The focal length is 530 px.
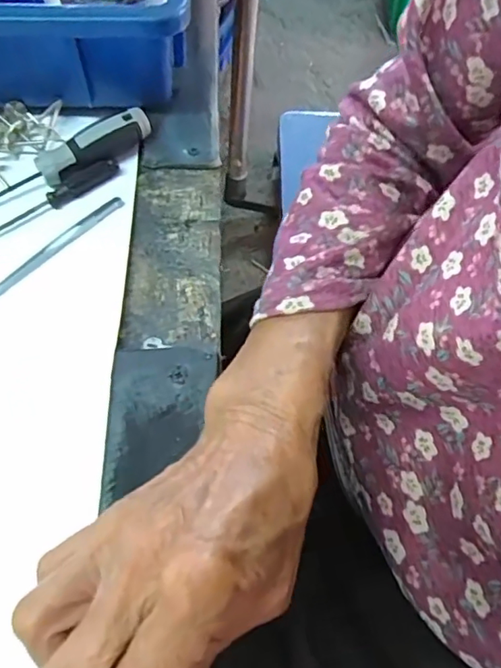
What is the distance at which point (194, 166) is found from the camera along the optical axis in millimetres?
349

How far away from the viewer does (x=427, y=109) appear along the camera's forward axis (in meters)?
0.246

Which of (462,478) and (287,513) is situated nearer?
(287,513)

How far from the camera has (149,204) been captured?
0.332 meters

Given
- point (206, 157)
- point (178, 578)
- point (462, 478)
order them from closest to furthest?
point (178, 578), point (462, 478), point (206, 157)

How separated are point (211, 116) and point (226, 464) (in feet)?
0.873

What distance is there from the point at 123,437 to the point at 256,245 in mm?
970

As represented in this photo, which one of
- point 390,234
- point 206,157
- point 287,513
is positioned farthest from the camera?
point 206,157

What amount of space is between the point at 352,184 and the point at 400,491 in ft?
0.491

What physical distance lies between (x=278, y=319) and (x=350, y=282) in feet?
0.123

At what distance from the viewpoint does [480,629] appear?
8.69 inches

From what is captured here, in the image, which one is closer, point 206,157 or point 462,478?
point 462,478

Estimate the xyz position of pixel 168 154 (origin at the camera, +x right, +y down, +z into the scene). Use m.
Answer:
(-0.055, -0.121, 0.349)

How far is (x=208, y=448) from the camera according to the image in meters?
0.204

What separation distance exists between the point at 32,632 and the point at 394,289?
18.8 centimetres

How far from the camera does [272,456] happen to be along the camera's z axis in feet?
0.633

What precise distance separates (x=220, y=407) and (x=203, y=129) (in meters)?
0.226

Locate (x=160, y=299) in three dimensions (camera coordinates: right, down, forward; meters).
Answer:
(-0.051, -0.020, 0.297)

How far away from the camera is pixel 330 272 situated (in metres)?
0.244

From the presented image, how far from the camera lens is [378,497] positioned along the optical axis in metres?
0.256

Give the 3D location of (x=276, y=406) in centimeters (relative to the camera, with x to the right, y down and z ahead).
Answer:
(1.0, 2.9, 21.0)

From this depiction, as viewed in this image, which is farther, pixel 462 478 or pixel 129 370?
pixel 129 370

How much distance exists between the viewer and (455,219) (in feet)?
0.739
